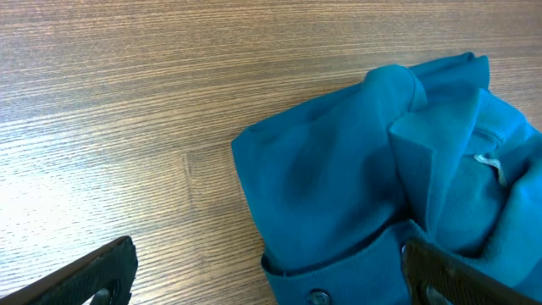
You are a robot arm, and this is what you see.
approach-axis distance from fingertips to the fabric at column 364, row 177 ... 6.8cm
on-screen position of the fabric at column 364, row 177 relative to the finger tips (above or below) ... above
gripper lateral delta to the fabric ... right by 5.5cm
